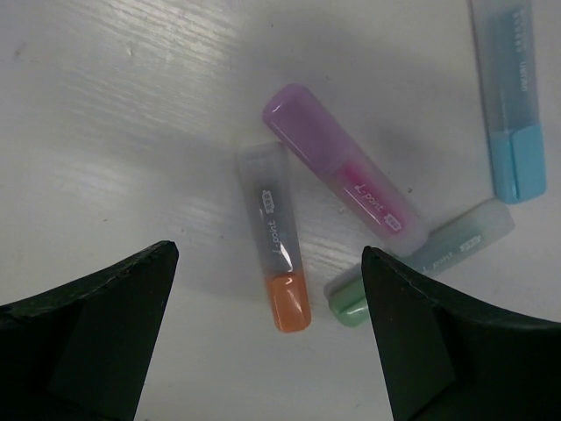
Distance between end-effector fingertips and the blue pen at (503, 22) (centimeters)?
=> 15.0 centimeters.
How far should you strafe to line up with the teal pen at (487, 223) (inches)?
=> Right by 5.0 inches.
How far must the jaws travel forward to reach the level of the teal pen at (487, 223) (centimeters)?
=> 4.1 centimeters.
